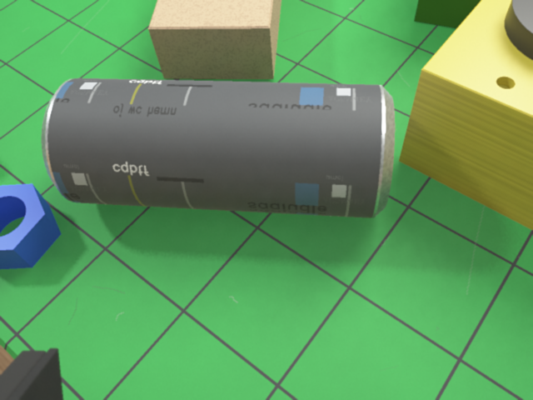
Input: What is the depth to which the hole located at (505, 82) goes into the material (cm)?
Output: 0.4 centimeters.
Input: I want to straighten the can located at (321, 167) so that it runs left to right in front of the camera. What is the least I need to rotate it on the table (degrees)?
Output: 6°.
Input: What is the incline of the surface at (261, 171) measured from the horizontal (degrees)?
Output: 59°.
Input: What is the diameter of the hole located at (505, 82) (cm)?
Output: 0.7 centimeters.
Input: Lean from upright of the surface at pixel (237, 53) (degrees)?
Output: 0°.
